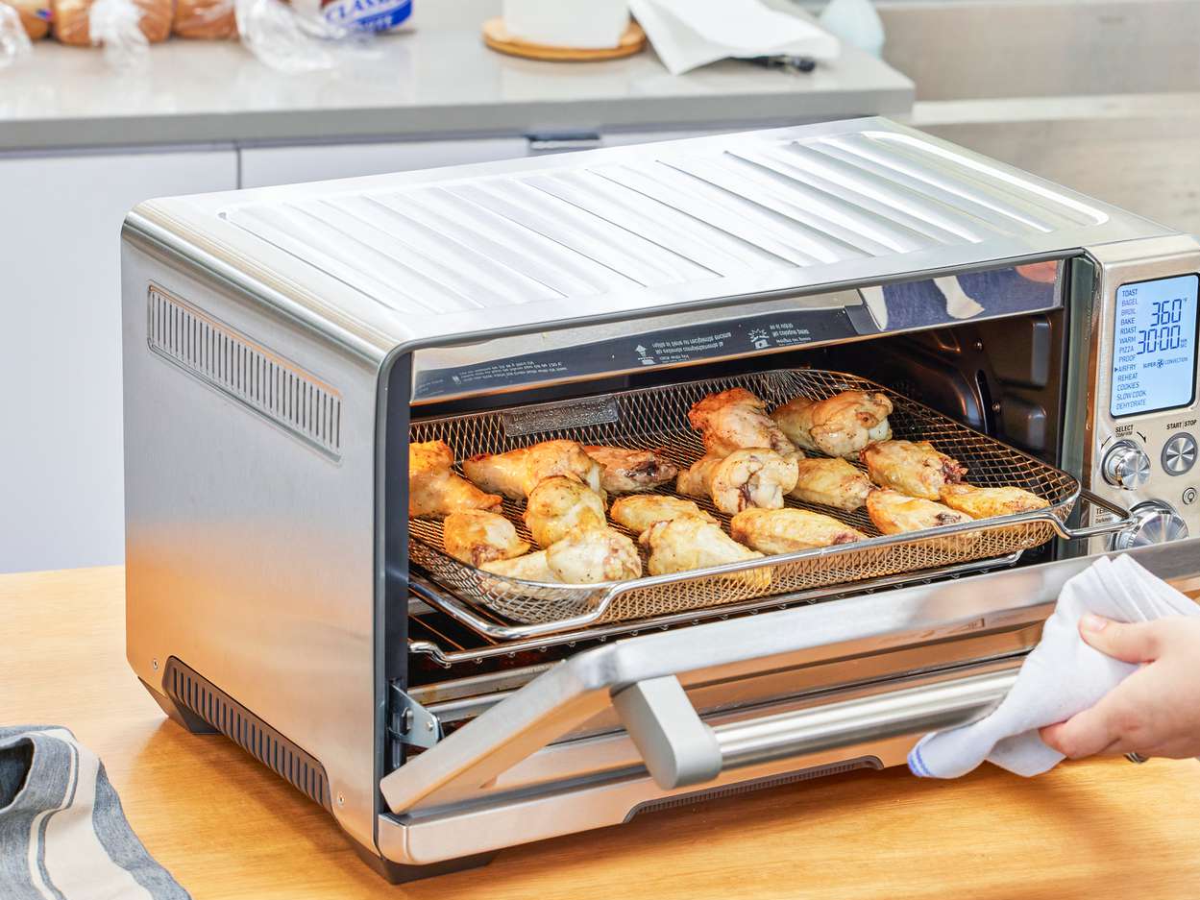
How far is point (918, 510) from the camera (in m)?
2.191
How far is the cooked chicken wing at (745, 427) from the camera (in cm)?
229.2
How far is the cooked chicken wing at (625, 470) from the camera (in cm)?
228.3
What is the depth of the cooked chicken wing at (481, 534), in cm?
214.5
